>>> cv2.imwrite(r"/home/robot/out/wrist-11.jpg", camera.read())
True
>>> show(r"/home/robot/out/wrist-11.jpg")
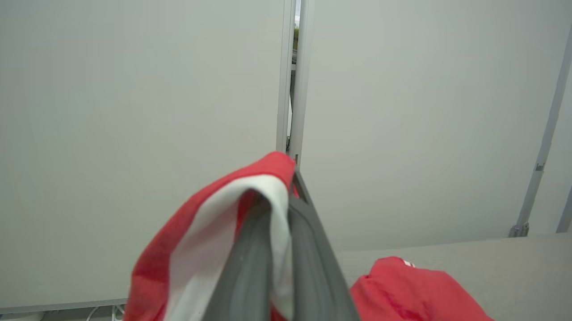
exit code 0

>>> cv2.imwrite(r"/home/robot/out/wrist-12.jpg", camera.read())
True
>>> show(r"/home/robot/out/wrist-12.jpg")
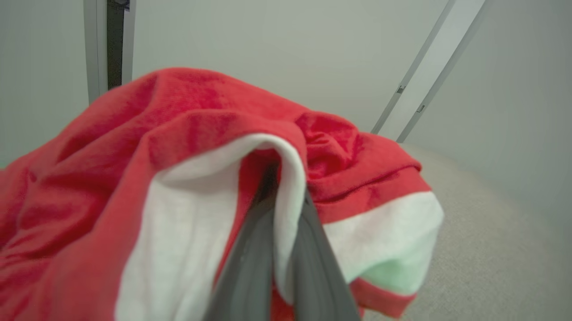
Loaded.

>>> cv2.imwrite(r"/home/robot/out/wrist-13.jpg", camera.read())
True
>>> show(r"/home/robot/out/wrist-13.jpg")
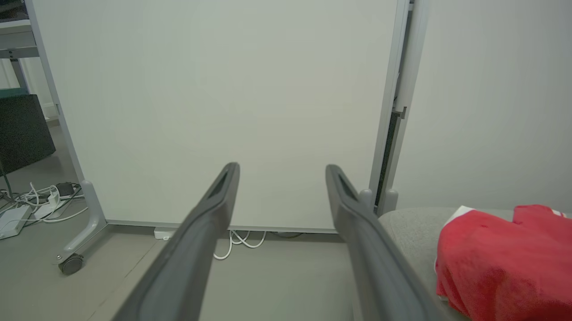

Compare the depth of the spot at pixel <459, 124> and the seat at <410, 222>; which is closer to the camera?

The seat at <410, 222>

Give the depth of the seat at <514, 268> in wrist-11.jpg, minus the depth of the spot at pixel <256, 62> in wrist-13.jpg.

-7.8 inches

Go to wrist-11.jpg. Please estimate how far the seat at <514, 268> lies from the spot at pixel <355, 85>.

21.0 inches

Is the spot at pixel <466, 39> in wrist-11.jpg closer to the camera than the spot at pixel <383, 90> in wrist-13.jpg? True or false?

False

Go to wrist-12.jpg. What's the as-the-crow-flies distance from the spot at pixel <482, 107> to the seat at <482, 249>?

26.0 inches

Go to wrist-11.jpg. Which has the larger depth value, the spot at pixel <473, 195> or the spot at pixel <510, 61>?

The spot at pixel <473, 195>

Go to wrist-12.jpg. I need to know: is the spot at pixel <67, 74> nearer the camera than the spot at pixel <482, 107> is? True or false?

True

